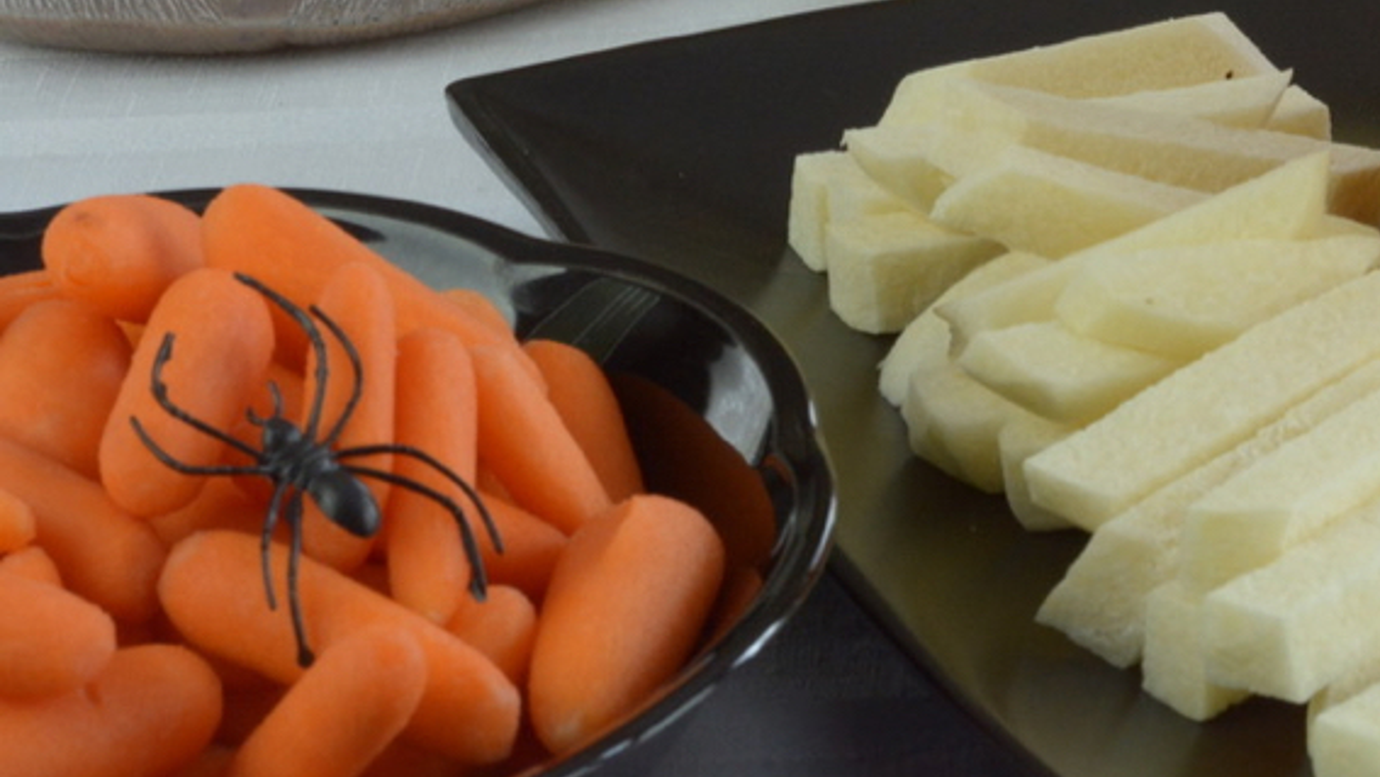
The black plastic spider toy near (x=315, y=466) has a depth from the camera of 50.1cm.
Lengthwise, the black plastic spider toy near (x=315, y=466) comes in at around 4.8cm.
